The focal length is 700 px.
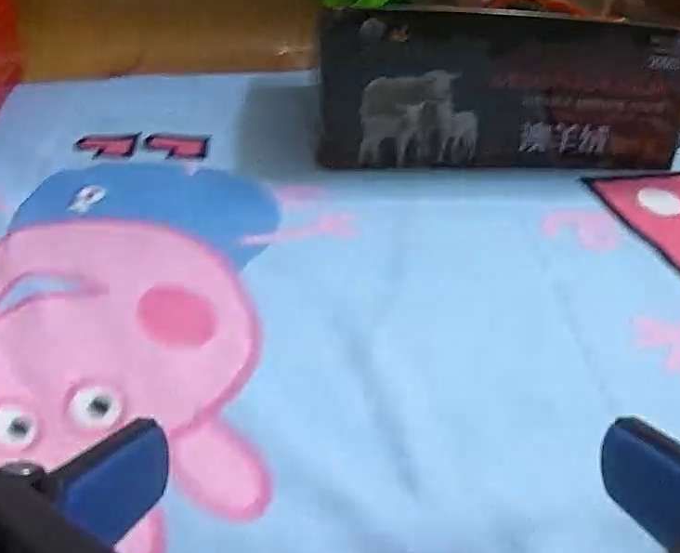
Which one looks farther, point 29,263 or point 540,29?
point 540,29

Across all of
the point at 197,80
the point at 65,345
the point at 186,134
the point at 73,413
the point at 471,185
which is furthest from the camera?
the point at 197,80

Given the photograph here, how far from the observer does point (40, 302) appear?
0.254 metres

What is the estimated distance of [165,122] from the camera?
0.382 meters

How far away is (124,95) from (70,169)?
10.0cm

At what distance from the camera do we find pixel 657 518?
10.6 cm

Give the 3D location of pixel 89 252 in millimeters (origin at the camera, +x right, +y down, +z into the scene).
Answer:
(-107, -10, 281)

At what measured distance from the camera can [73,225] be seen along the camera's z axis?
29.6cm

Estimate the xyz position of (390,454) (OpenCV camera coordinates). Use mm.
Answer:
(15, 54, 205)

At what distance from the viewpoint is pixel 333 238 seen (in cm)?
29.3

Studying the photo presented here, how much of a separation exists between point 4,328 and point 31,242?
0.183ft

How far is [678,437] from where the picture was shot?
208mm

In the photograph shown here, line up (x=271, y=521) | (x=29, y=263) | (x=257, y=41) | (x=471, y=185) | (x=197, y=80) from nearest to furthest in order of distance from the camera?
(x=271, y=521) < (x=29, y=263) < (x=471, y=185) < (x=197, y=80) < (x=257, y=41)

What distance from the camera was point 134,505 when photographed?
119mm

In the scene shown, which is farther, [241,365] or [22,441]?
[241,365]

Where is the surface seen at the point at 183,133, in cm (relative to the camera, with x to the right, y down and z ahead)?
(-8.7, -7.9, 37.1)

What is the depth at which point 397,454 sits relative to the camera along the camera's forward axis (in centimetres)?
20.5

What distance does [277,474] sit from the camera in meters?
0.199

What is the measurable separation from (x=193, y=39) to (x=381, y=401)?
1.142ft

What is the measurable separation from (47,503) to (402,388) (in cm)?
15.3

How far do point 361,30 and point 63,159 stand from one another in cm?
17.1

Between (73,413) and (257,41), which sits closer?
(73,413)

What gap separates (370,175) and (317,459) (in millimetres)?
171
